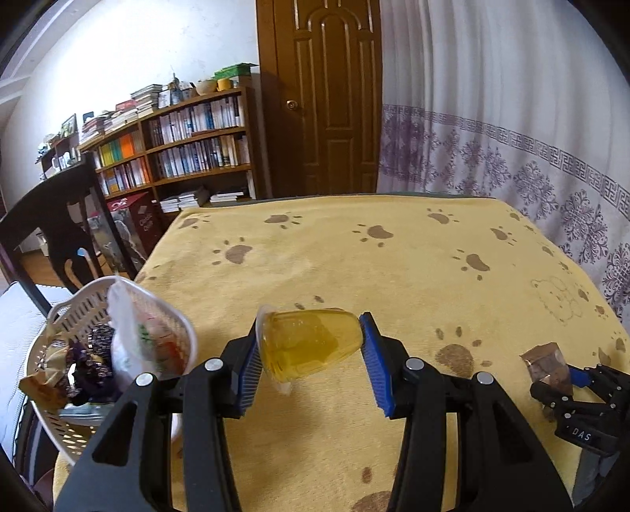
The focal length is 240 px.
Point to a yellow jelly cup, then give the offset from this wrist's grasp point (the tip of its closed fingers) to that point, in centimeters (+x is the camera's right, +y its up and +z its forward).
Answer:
(309,347), offset (-0.1, -0.4, -2.9)

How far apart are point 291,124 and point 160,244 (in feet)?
4.735

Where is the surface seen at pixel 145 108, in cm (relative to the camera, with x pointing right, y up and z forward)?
(-114.4, 102.2, 111.8)

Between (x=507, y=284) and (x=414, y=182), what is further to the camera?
(x=414, y=182)

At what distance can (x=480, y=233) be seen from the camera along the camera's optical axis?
374 mm

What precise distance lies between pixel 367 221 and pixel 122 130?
2011mm

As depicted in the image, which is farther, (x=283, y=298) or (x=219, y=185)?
(x=219, y=185)

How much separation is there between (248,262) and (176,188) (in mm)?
1703

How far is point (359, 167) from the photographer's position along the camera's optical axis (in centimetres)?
166.3

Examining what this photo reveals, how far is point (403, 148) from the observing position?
4.040 ft

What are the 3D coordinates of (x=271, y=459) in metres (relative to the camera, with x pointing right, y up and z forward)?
(-0.031, -0.152, 0.135)

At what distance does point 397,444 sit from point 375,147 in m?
1.754

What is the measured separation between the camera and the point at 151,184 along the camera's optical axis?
145.8cm

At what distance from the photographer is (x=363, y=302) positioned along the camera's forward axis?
0.266 meters

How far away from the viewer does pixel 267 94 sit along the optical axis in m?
1.348

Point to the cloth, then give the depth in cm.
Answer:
(394, 256), 33.1 cm

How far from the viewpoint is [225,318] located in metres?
0.248

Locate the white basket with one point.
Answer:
(79, 315)

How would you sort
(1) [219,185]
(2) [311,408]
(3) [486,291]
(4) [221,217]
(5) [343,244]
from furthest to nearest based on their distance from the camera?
(1) [219,185], (4) [221,217], (5) [343,244], (3) [486,291], (2) [311,408]

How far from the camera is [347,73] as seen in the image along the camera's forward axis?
1.268 meters
